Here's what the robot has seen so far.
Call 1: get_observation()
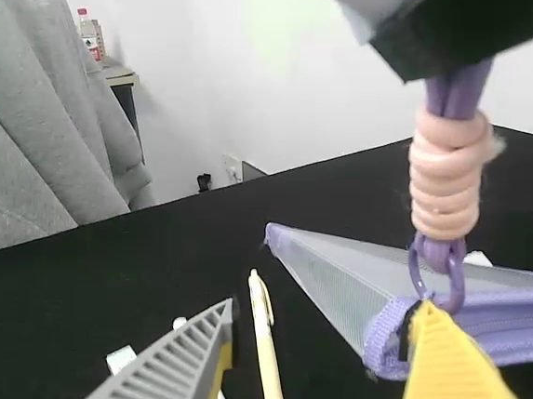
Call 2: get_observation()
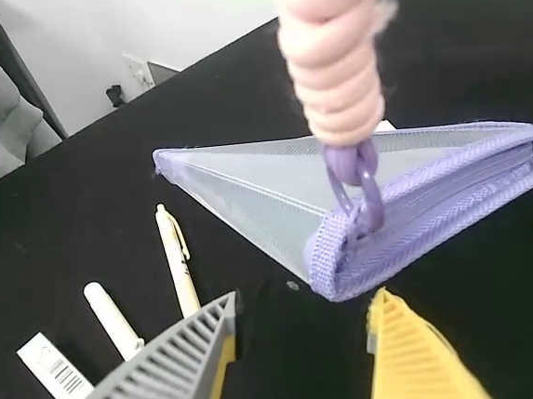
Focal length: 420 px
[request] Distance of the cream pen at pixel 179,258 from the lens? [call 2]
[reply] 10.6 inches.
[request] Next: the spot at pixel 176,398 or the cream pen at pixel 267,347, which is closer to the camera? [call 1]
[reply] The spot at pixel 176,398.
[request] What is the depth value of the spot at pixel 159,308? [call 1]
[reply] 12.4 inches.
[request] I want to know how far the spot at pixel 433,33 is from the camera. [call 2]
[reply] 16.3 inches.
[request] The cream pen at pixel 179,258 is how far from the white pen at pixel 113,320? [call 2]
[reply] 2.0 inches.
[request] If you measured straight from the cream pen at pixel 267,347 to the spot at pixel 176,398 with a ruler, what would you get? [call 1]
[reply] 7.7 inches.
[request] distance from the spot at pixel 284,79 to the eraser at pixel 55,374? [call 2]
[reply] 12.1 inches.
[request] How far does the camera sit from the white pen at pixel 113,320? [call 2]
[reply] 9.6 inches.
